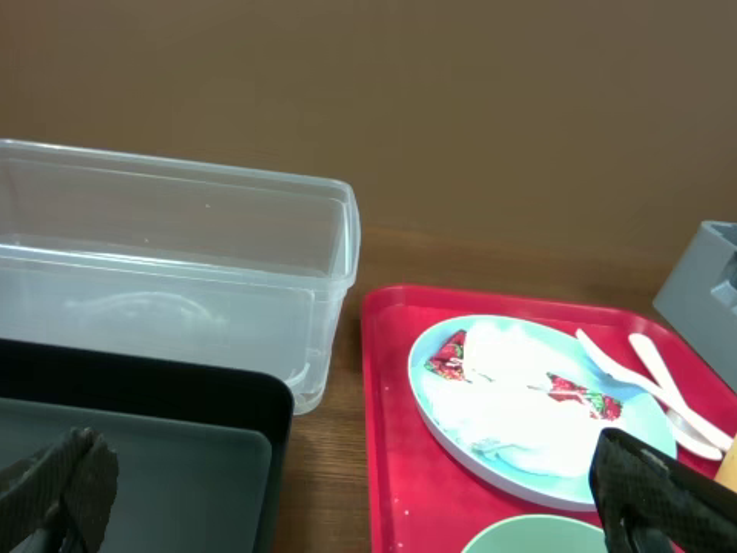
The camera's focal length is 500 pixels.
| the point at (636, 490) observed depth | 8.1 cm |
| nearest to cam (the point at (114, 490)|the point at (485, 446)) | the point at (114, 490) |
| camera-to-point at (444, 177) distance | 60.9 cm |
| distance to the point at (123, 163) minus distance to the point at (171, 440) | 12.8 cm |
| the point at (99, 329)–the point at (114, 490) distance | 23.7 cm |
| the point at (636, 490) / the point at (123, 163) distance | 44.8 cm |
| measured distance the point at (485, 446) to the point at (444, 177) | 37.5 cm |
